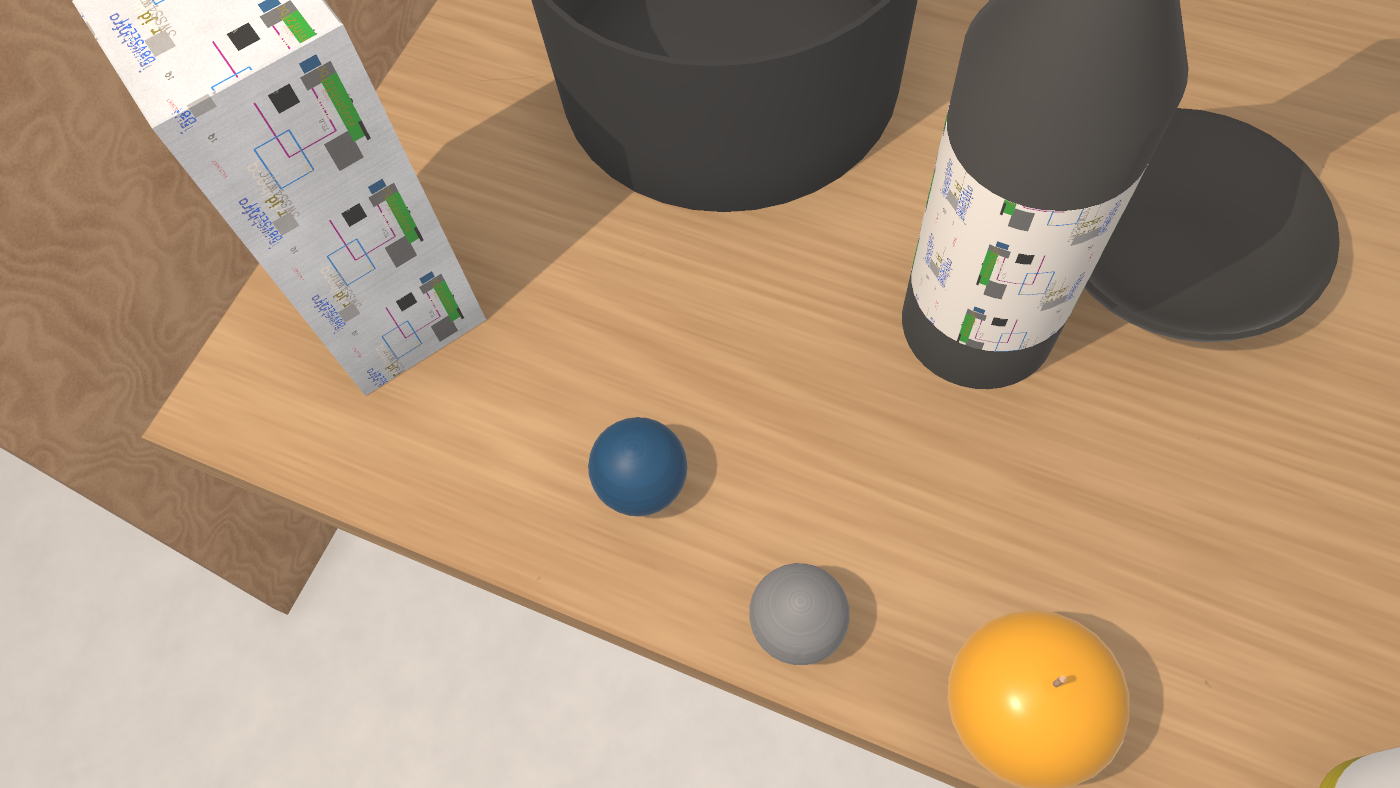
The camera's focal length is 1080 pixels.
How far would I have to move to get from the bowl @ (x=1218, y=235) to the point at (x=1388, y=443) in a straight line in mm? No need to be exact. Don't use digits.
Answer:
One hundred twenty-seven millimetres.
How far would I have to move to get from the ball @ (x=637, y=466) to the box @ (x=297, y=167) in a straight line in mm? No need to be exact. Don't use digits.
Answer:
One hundred eighty-two millimetres.
How far would I have to move to get from the point at (x=972, y=485) to the point at (x=1362, y=747) in a straight line in mm? No need to be exact. Don't use digits.
Answer:
One hundred eighty-nine millimetres.
How far would I have to move to get from the point at (x=475, y=313) to the point at (x=842, y=51) in a straight line in mm? No need to be exact. Don't use digits.
Answer:
Two hundred nineteen millimetres.
